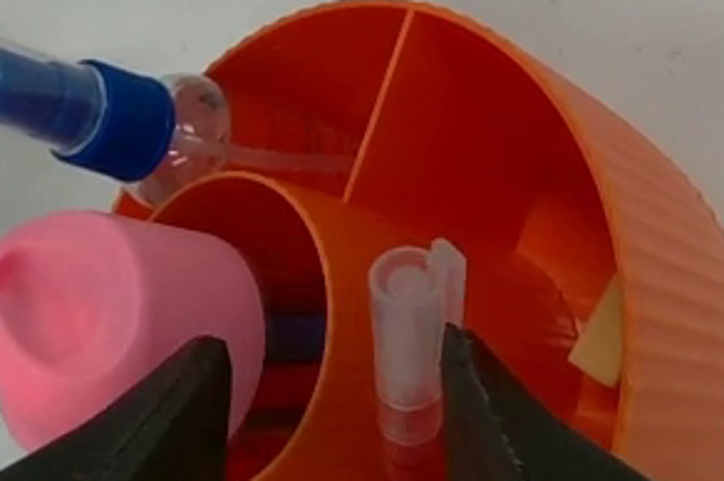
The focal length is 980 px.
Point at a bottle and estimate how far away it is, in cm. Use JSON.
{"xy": [152, 132], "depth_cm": 19.7}
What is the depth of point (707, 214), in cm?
21.8
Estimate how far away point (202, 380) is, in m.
0.121
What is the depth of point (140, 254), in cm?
15.4
